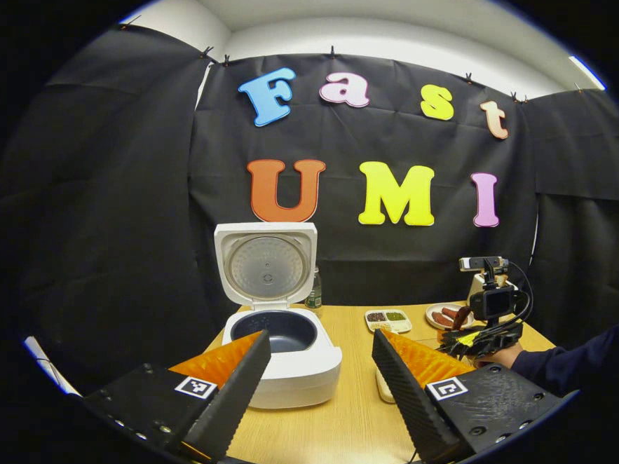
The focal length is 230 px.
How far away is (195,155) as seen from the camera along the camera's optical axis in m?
0.819

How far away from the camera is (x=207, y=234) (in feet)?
2.849

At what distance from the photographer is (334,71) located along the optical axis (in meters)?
0.768

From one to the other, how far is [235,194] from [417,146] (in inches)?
31.21

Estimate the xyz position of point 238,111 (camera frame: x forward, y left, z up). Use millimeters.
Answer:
(813, 322, 591)

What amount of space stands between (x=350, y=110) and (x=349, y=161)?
266mm

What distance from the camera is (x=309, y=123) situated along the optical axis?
0.821m

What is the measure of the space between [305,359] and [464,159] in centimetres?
106.2

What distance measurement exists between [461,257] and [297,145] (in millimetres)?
903

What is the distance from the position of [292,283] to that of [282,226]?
16.3cm

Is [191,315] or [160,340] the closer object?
[160,340]

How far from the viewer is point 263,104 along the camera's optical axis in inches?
31.76

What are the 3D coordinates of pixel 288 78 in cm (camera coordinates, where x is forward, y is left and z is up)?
(78.2, 11.6, 77.9)

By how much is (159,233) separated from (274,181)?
1.654 feet

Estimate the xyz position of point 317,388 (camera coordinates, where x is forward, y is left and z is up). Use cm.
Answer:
(29.5, -0.5, -30.3)

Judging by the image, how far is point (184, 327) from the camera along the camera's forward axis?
0.768 metres

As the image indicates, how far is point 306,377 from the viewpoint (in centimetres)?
27.8

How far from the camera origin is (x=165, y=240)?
732 mm

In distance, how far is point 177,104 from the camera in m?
0.666

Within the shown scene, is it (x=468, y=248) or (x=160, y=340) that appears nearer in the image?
(x=160, y=340)
